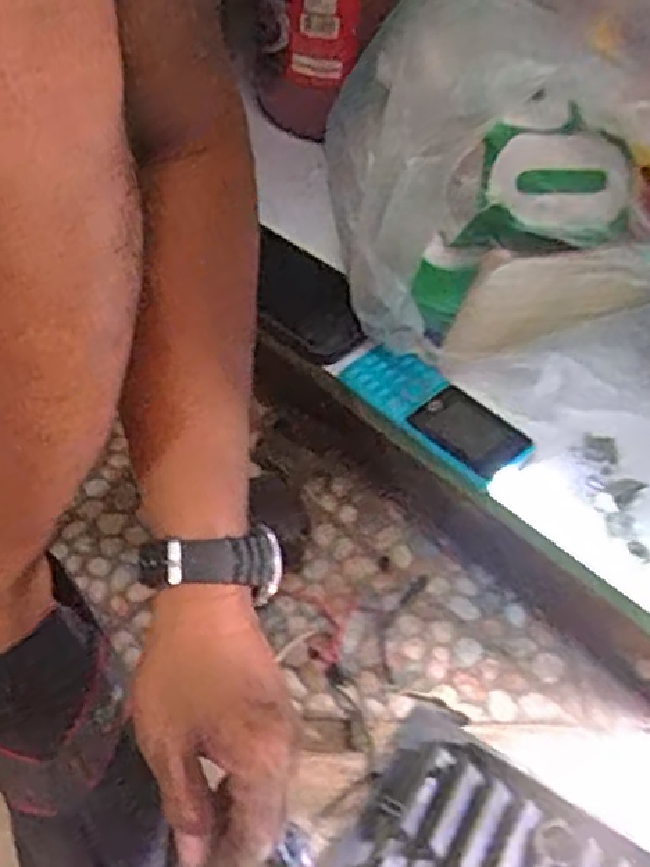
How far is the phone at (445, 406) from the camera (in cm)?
52.8
